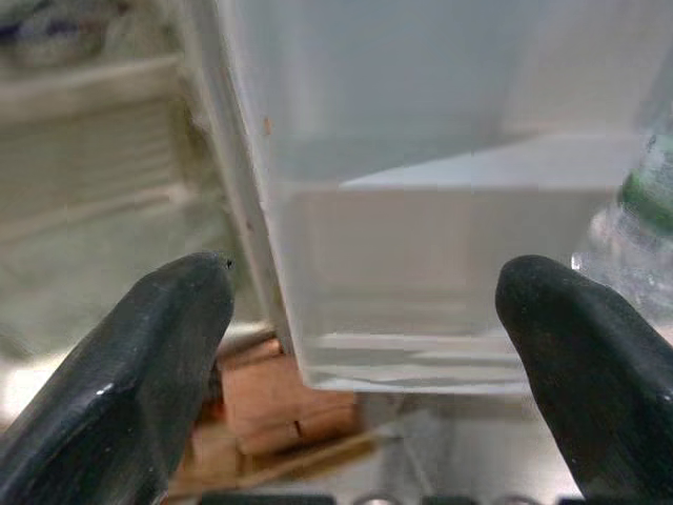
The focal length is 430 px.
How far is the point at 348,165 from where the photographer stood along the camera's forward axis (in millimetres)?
363

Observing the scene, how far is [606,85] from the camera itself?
0.331 metres

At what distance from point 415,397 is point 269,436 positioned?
1.013 ft

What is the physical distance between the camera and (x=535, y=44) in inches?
12.14

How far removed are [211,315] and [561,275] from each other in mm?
71

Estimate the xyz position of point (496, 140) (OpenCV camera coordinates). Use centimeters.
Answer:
(13.5, -9.7, 36.7)

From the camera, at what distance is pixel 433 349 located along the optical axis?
1.792 ft

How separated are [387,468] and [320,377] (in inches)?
13.13

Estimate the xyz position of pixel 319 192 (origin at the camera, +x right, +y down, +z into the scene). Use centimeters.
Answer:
(-1.8, -5.4, 37.7)

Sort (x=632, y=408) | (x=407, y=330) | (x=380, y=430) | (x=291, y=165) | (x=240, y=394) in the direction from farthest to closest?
(x=380, y=430), (x=240, y=394), (x=407, y=330), (x=291, y=165), (x=632, y=408)

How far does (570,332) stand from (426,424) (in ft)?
2.820

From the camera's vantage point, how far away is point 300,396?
72.4 centimetres

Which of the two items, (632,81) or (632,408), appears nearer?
(632,408)

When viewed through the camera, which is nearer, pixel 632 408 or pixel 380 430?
pixel 632 408

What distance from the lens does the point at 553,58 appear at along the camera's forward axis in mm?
316

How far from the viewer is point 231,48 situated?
273 millimetres

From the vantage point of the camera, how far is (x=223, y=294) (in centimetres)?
9.7

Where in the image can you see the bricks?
[284,405]
